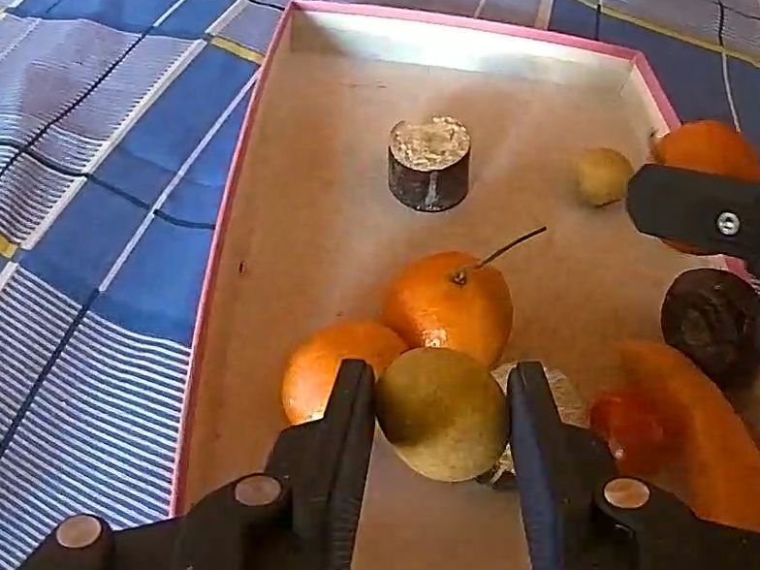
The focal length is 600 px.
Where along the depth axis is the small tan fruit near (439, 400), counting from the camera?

Depth: 11 centimetres.

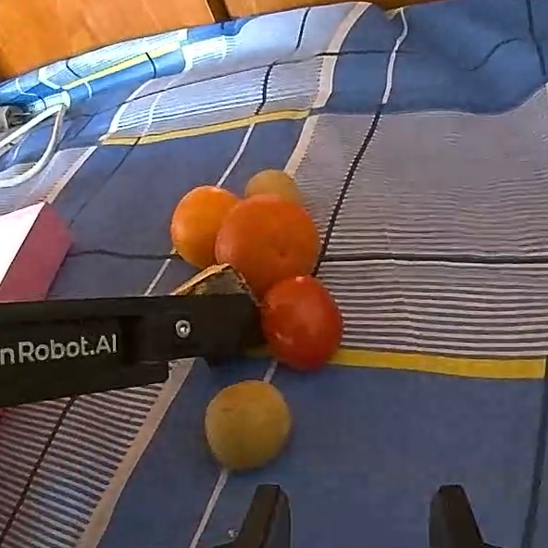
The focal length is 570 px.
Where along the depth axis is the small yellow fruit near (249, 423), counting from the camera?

Depth: 16 centimetres.

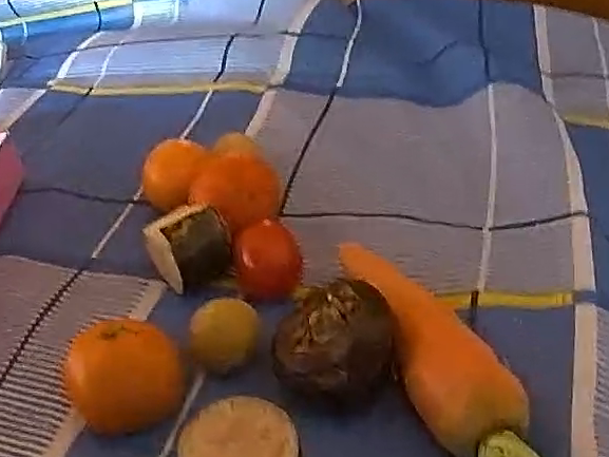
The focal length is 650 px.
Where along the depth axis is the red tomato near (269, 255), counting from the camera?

Depth: 24 centimetres.

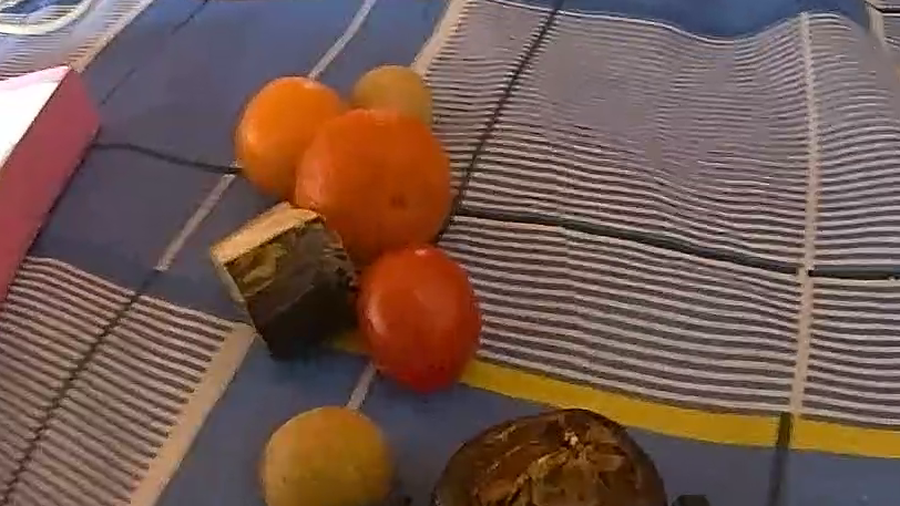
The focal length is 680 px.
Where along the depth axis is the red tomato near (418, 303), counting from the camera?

Depth: 14 centimetres.

